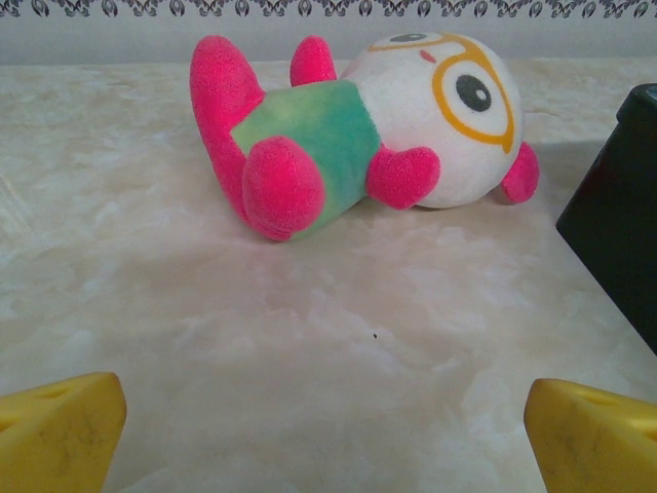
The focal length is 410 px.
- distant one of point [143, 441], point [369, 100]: Point [369, 100].
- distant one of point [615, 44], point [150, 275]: Point [615, 44].
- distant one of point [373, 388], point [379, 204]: Point [379, 204].
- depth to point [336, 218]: 8.8 in.
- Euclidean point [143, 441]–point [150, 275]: 3.3 in.
